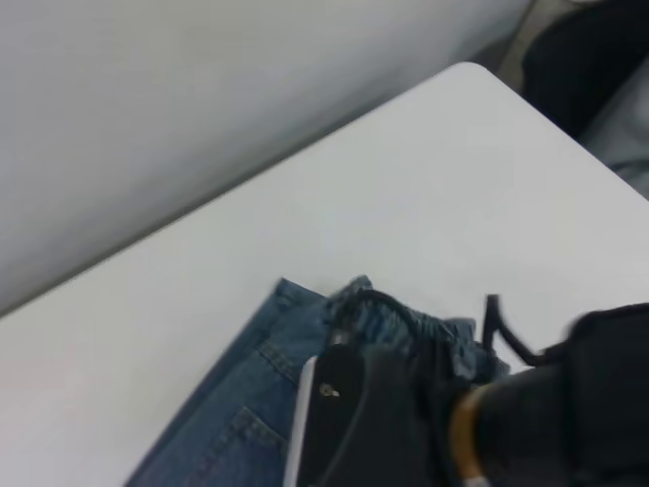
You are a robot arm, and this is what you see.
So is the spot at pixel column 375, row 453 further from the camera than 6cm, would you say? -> Yep
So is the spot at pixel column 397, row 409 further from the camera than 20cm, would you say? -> Nope
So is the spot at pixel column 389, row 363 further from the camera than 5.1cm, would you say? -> Yep
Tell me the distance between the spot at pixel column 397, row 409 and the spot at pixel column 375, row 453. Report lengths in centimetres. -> 1.2cm
